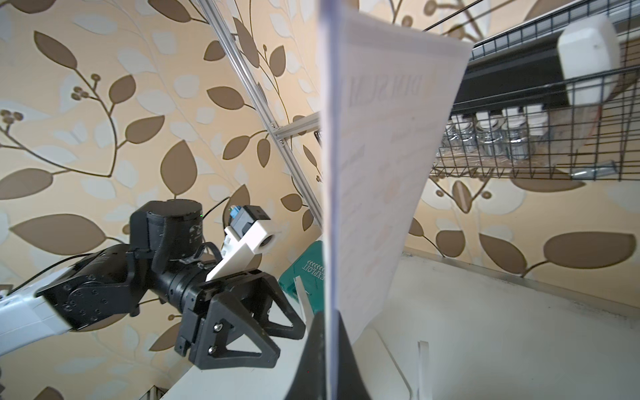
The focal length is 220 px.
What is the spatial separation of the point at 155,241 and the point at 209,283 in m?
0.086

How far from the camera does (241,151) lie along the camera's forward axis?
779mm

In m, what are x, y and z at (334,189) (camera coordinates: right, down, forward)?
(0.003, -0.002, 0.070)

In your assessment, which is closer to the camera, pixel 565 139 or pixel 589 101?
pixel 589 101

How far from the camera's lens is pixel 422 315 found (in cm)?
48.4

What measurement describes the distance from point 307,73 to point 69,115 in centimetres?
59.2

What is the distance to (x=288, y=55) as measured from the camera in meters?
0.579

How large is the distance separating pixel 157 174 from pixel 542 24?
840 millimetres

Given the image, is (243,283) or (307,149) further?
(307,149)

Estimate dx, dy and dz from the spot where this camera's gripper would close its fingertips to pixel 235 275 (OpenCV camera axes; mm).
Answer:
(-110, 40, 176)

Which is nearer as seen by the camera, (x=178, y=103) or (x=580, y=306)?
(x=580, y=306)

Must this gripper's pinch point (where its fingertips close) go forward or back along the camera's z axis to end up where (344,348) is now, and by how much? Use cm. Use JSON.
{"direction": "back", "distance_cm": 2.3}

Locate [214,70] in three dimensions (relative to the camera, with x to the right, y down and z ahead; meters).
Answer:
(-0.354, -0.371, 0.711)

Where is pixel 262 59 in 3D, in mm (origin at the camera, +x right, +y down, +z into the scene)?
(-183, -373, 654)

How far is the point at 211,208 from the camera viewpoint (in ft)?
2.410

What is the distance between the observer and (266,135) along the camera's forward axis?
32.49 inches

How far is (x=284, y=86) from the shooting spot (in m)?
0.661

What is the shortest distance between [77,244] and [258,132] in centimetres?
56.5

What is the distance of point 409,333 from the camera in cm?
46.5

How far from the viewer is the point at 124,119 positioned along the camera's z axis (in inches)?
23.75

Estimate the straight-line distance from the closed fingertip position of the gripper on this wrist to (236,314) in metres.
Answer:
0.158

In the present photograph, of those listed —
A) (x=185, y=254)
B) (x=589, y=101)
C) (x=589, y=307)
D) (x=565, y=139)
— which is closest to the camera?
(x=589, y=101)

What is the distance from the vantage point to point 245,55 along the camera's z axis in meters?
0.705

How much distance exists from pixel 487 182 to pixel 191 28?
867 millimetres

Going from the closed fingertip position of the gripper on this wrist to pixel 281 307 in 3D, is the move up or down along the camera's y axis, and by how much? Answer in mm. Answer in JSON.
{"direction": "down", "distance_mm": 80}

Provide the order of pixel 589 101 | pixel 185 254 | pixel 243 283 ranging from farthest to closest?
pixel 185 254, pixel 243 283, pixel 589 101

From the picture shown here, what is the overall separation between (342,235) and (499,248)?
0.535m
